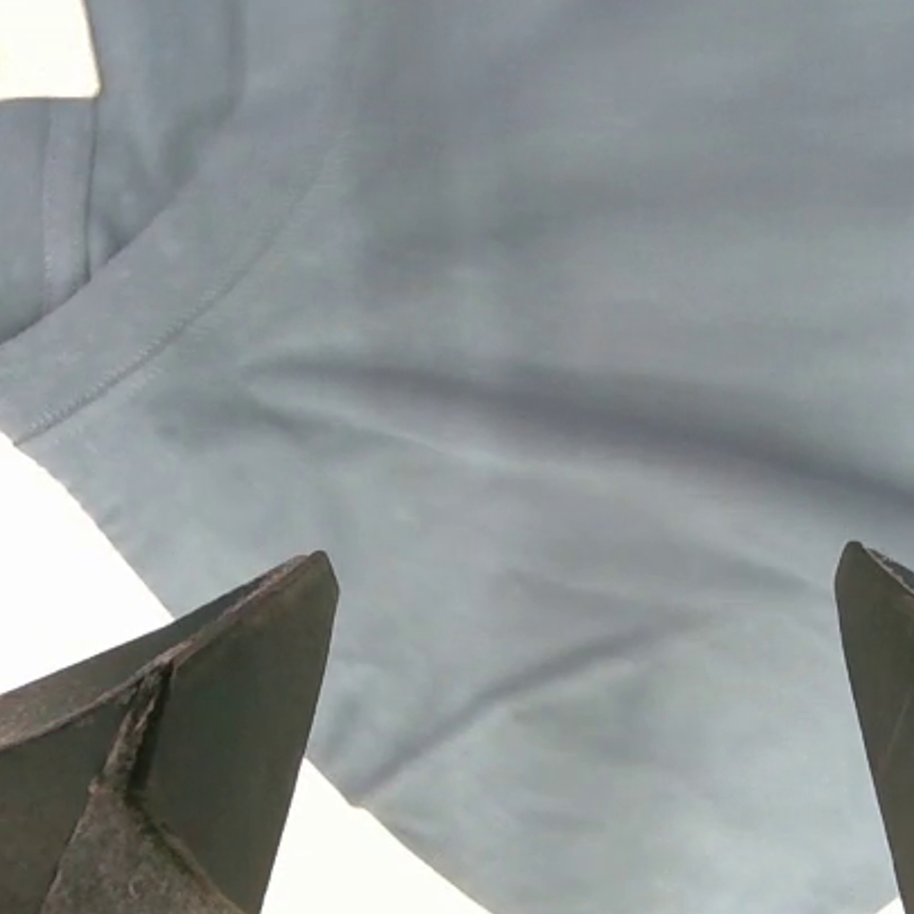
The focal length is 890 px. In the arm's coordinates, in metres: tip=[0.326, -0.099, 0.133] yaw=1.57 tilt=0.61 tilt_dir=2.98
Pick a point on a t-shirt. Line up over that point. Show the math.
T-shirt: pixel (569, 271)
Spot straight below the gripper: (540, 416)
Error right in the image ~ 0.009 m
Error up in the image ~ 0.042 m
Image right, in the arm's axes = (cos(yaw), sin(yaw)) = (cos(1.57), sin(1.57)) = (0.001, 1.000)
Image up, in the arm's axes = (-sin(yaw), cos(yaw)) = (-1.000, 0.001)
Move = error right * image right + error up * image up = 0.009 * (0.001, 1.000) + 0.042 * (-1.000, 0.001) = (-0.042, 0.009) m
New position = tip + move = (0.326, -0.099) + (-0.042, 0.009) = (0.284, -0.090) m
Distance to move = sqrt((-0.042)**2 + 0.009**2) = 0.043 m
Already lined up (within 0.02 m)? 0.043 >= 0.02, so no
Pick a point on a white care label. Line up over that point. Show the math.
White care label: pixel (19, 19)
Spot straight below the gripper: (540, 416)
Error right in the image ~ -0.127 m
Error up in the image ~ 0.105 m
Image right, in the arm's axes = (cos(yaw), sin(yaw)) = (cos(1.57), sin(1.57)) = (0.001, 1.000)
Image up, in the arm's axes = (-sin(yaw), cos(yaw)) = (-1.000, 0.001)
Move = error right * image right + error up * image up = -0.127 * (0.001, 1.000) + 0.105 * (-1.000, 0.001) = (-0.105, -0.127) m
New position = tip + move = (0.326, -0.099) + (-0.105, -0.127) = (0.221, -0.226) m
Distance to move = sqrt((-0.105)**2 + (-0.127)**2) = 0.165 m
Already lined up (within 0.02 m)? 0.165 >= 0.02, so no
